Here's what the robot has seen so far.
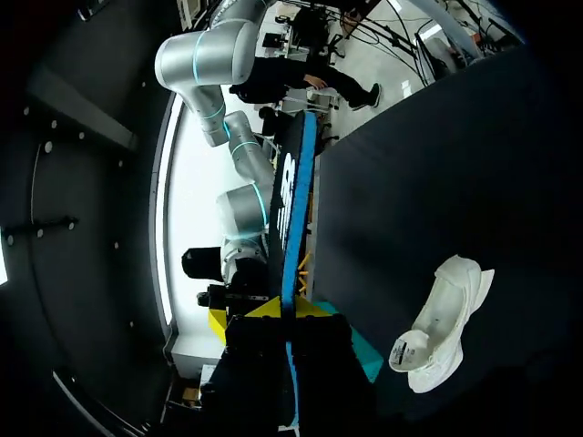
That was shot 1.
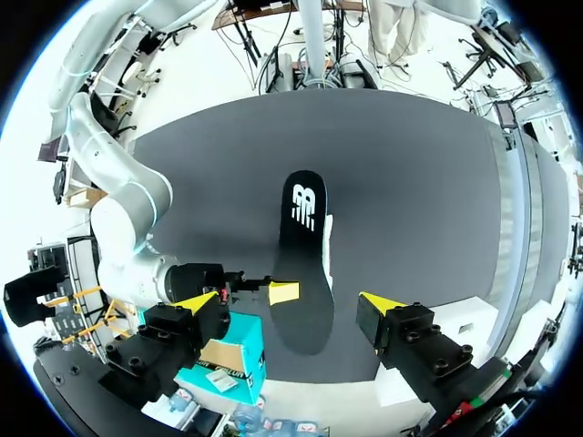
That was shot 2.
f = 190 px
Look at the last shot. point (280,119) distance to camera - 0.5 meters
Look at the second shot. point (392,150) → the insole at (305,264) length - 0.4 meters
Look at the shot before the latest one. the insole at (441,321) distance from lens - 0.2 meters
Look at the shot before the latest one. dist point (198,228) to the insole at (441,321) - 3.3 meters
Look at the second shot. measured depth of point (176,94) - 1.4 meters
